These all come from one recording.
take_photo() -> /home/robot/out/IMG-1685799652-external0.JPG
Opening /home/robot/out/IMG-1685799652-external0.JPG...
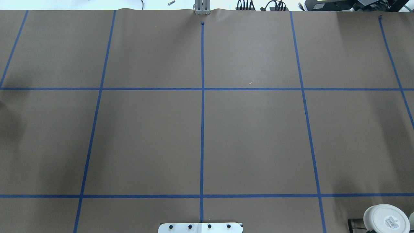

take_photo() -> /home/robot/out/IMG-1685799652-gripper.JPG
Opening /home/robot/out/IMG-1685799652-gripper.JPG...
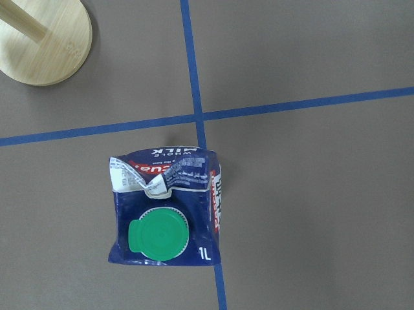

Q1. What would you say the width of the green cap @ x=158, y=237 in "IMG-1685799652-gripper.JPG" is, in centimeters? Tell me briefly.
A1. The breadth of the green cap @ x=158, y=237 in "IMG-1685799652-gripper.JPG" is about 3.7 cm.

